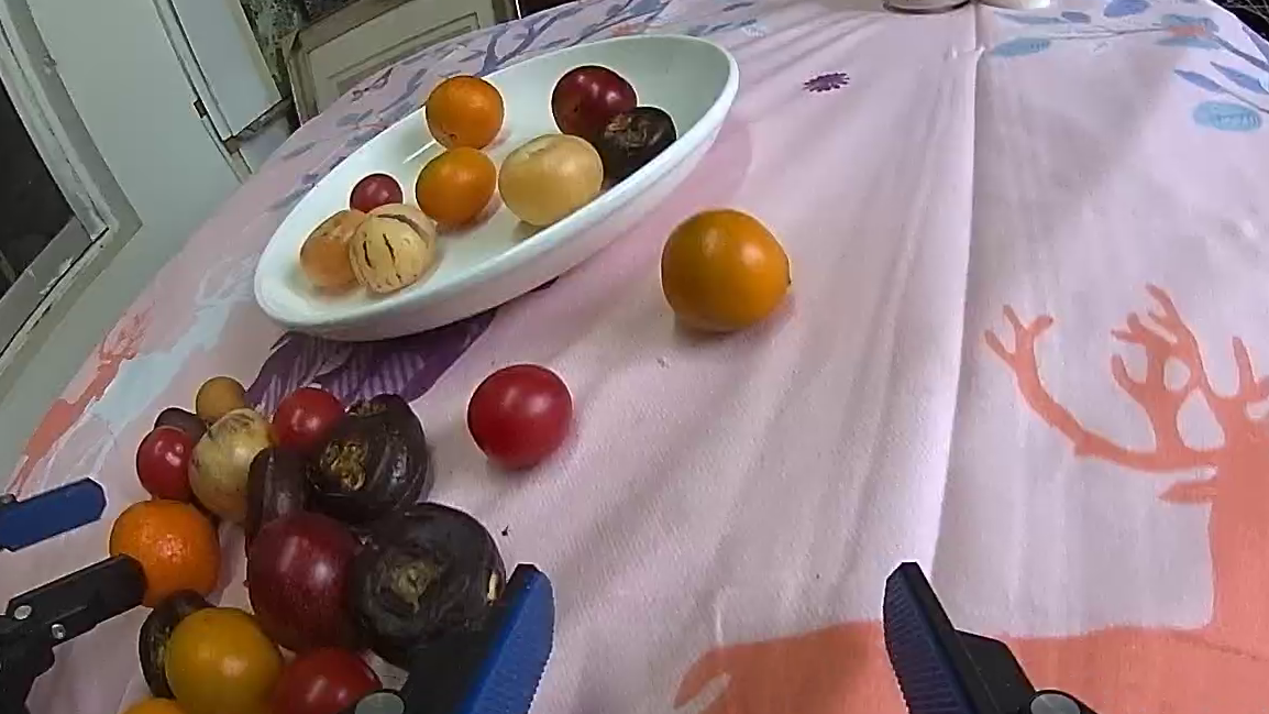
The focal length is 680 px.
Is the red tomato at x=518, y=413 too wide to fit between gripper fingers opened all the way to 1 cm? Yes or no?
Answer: Yes.
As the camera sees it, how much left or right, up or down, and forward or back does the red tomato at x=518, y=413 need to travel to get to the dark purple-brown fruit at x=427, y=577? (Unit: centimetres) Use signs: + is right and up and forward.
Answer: [-1.4, -3.8, -3.4]
